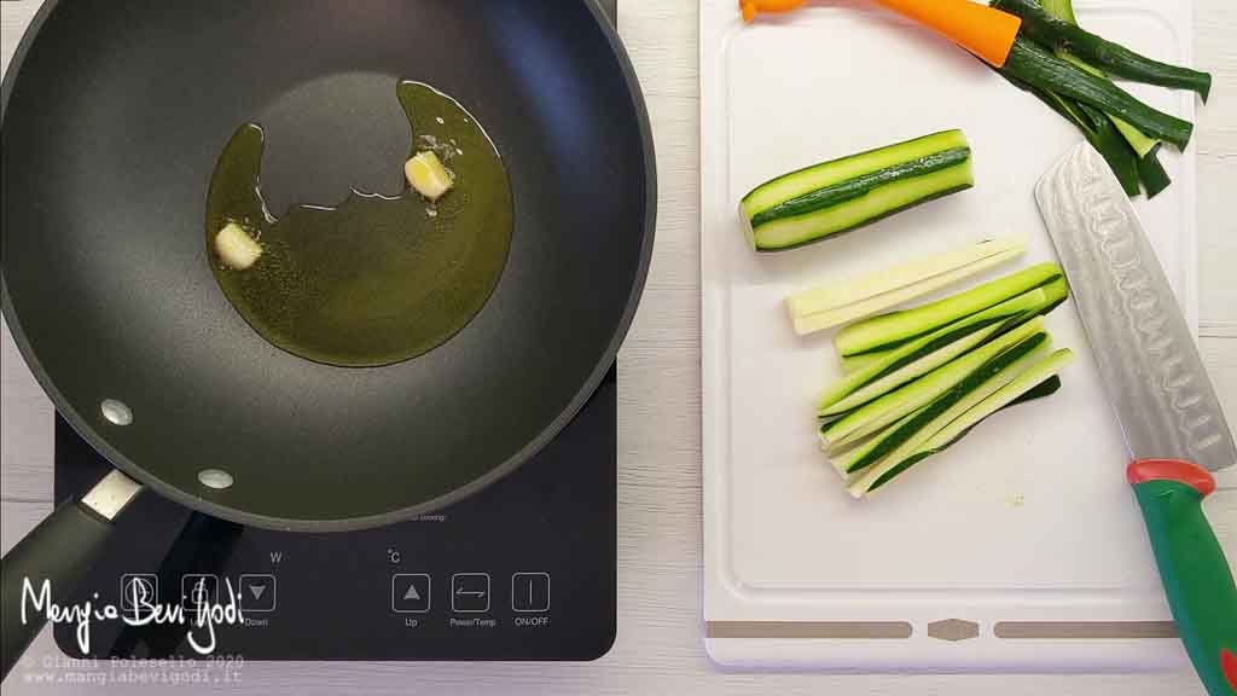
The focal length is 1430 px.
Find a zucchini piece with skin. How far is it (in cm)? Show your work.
Position in the image: (925, 354)
Endpoints: (817, 409), (1044, 293)
Apparent span = √((1044 - 817)² + (409 - 293)²) = 255 px
Real span ≈ 12.4 cm
Depth = focal length · real span / apparent span = 1430 · 12.4 / 255 = 69.5 cm
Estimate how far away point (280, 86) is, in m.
0.712
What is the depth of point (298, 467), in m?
0.686
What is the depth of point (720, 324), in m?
0.705
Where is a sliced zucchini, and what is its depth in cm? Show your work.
Position in the image: (895, 286)
Endpoints: (791, 318), (1024, 244)
Apparent span = √((1024 - 791)² + (318 - 244)²) = 244 px
Real span ≈ 11.8 cm
Depth = focal length · real span / apparent span = 1430 · 11.8 / 244 = 69.2 cm
